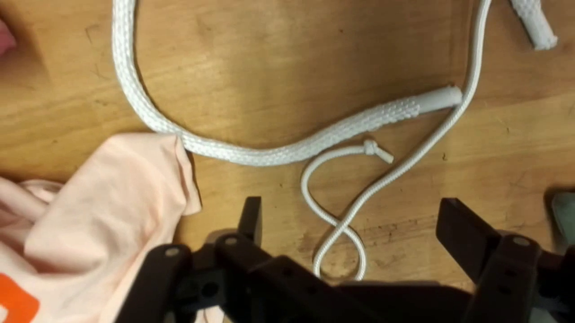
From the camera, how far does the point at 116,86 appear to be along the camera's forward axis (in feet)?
0.81

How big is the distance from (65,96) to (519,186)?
0.36 m

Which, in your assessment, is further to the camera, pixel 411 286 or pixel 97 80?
pixel 97 80

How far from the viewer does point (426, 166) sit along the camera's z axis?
26.1 centimetres

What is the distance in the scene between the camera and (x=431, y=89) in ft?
0.78

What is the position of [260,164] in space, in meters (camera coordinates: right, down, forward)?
(-0.022, 0.001, 0.254)

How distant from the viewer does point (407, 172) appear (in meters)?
0.26

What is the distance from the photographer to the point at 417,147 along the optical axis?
25.4 centimetres

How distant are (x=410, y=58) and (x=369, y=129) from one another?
5.6cm

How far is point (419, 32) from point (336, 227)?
0.16 m

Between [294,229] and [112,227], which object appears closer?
[112,227]

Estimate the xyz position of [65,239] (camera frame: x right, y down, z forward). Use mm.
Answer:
(-144, 49, 213)

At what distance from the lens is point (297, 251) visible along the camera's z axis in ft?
0.95

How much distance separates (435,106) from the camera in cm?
23.5

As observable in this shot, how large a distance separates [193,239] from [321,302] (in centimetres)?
23.4

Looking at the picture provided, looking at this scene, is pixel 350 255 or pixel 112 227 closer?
pixel 112 227

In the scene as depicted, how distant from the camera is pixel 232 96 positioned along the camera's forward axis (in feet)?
0.81

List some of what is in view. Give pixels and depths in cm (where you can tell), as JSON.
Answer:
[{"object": "peach cloth", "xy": [112, 202], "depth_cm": 23.2}, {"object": "thin white rope", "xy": [373, 189]}, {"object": "thick white braided rope", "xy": [258, 157]}]
